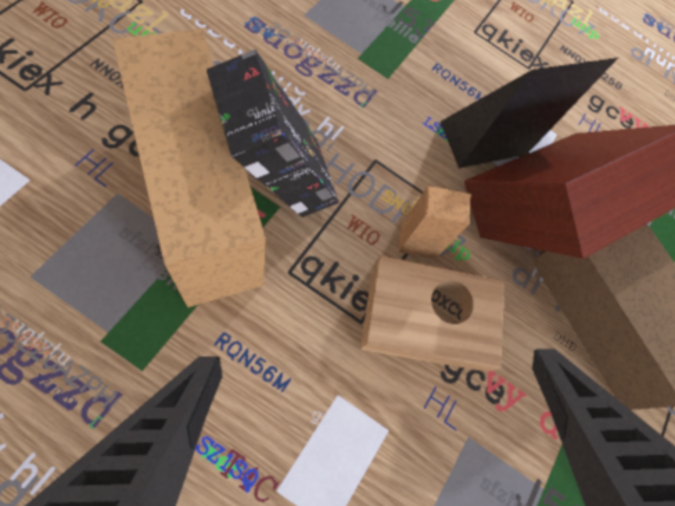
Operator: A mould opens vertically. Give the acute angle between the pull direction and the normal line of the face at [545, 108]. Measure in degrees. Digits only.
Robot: 90
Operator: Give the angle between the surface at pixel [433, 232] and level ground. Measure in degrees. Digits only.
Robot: 90
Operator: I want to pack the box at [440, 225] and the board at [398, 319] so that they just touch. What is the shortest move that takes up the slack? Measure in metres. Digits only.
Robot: 0.01
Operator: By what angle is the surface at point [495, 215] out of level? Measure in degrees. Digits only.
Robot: 90
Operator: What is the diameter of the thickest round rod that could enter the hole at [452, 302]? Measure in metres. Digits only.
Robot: 0.02
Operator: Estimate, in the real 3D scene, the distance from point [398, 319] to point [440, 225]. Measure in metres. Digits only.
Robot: 0.05
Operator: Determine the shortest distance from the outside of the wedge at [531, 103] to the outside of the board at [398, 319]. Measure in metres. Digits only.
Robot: 0.07
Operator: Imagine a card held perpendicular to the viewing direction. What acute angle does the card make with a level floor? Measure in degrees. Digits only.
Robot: 20
